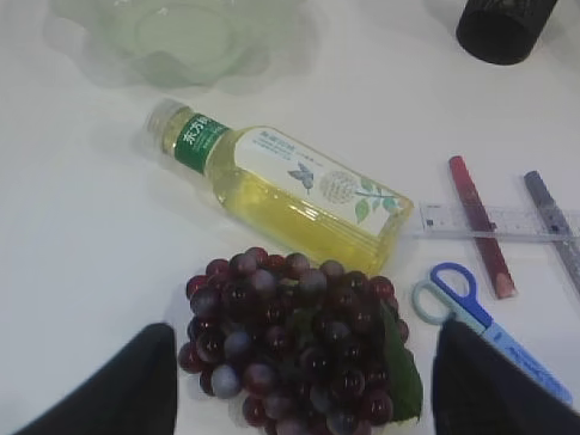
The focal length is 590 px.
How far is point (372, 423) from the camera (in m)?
0.311
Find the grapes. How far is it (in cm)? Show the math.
Pixel: (294, 347)
Edge pixels: (188, 327), (419, 379)
Size in pixels = √((419 - 188)² + (379 - 327)²) = 237 px
Physical size ≈ 14.0 cm
Distance = focal length · physical size / size in pixels = 590 · 14.0 / 237 = 34.9 cm
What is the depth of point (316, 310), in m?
0.374
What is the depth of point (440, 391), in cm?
11.3
